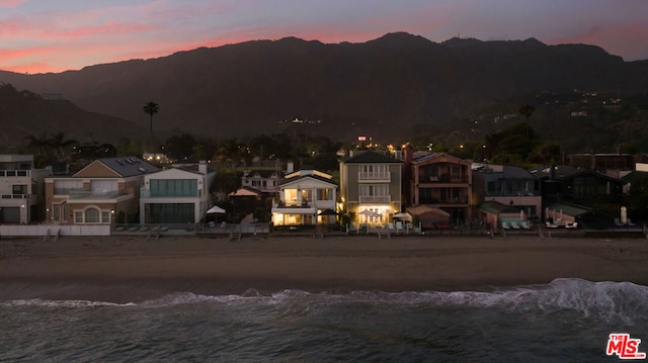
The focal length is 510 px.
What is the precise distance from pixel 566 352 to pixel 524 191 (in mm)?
23743

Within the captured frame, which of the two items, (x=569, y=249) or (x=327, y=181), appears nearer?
(x=569, y=249)

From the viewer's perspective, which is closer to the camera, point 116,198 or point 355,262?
point 355,262

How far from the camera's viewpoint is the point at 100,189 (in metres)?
39.4

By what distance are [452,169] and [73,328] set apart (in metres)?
29.8

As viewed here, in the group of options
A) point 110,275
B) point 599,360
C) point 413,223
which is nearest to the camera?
point 599,360

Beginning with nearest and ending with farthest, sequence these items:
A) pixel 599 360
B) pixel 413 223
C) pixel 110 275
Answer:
pixel 599 360 → pixel 110 275 → pixel 413 223

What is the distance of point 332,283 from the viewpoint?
2703 centimetres

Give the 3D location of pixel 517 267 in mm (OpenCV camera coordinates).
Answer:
(10972, 4870, 29141)

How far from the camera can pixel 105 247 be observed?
3306 centimetres

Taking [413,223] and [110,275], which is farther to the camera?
[413,223]

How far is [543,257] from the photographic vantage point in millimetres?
30953

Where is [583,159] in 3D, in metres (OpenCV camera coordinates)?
(30.48, -2.61, 60.44)

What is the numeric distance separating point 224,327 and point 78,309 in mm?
7396

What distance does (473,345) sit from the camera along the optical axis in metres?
20.6

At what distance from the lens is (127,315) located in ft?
76.2

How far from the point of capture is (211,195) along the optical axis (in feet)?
152

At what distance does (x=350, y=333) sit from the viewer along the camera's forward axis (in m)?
21.4

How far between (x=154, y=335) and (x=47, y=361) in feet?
12.9

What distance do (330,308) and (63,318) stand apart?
12.0 m

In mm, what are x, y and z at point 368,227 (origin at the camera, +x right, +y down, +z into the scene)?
(3135, 3243, 36656)

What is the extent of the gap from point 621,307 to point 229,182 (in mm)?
35678

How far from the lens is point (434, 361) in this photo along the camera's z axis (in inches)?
764
